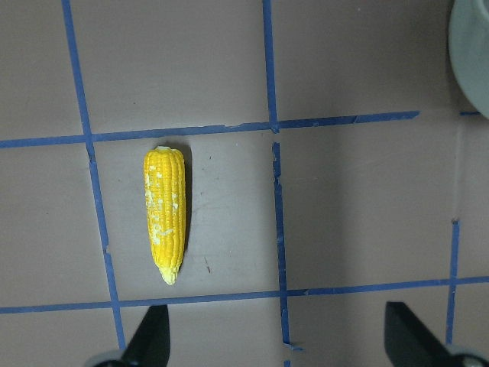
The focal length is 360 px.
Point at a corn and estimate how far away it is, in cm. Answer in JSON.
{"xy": [163, 162], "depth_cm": 41.7}
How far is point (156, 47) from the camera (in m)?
0.420
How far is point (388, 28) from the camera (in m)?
0.416
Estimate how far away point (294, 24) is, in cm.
41.4
